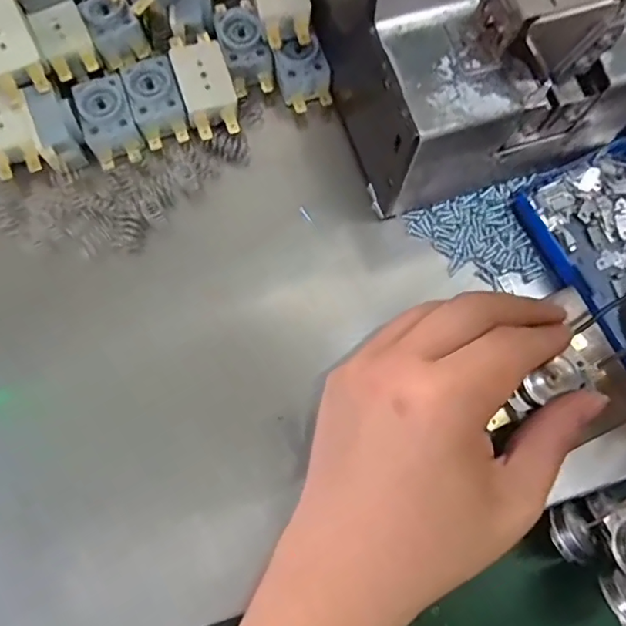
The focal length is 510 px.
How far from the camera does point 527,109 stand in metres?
0.20

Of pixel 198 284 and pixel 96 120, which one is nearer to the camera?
pixel 96 120

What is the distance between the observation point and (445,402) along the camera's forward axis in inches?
6.71

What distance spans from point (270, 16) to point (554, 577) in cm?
31.4

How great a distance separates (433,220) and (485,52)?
0.09 metres

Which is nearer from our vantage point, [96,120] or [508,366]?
[508,366]

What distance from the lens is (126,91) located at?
26.9cm

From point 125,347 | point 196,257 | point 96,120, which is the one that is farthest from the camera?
point 196,257

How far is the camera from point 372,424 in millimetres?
185

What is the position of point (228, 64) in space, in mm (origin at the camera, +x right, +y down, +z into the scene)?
(-45, -133, 275)

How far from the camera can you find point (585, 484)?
30.7 cm

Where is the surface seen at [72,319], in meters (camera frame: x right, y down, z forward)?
(-0.174, 0.005, 0.373)

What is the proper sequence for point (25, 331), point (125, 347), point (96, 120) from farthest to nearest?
point (125, 347) > point (25, 331) > point (96, 120)

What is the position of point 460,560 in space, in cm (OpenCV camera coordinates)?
(5.0, 8.4, 17.5)

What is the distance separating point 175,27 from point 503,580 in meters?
0.33

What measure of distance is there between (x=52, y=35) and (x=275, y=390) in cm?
30.8

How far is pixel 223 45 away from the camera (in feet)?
0.91

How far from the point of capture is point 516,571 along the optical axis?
0.843 feet

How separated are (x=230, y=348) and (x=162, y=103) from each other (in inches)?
9.15

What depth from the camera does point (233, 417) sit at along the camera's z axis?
451 mm

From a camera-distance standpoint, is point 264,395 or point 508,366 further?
point 264,395

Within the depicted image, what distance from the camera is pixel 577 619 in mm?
249
